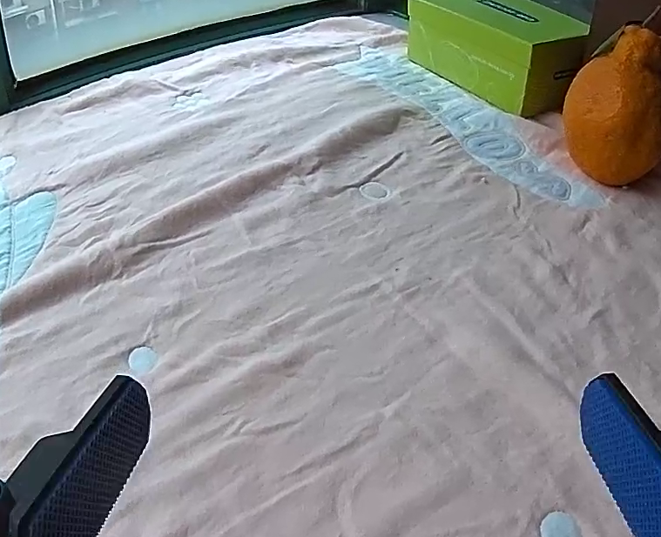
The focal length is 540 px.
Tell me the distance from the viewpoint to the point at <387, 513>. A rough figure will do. 24 centimetres
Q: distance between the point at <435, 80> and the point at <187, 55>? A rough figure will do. 34 centimetres
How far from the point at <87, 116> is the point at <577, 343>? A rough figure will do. 55 centimetres
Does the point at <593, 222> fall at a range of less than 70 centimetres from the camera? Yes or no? yes
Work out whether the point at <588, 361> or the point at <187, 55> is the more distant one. the point at <187, 55>
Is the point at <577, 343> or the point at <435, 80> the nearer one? the point at <577, 343>
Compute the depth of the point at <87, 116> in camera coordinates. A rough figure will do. 55 centimetres
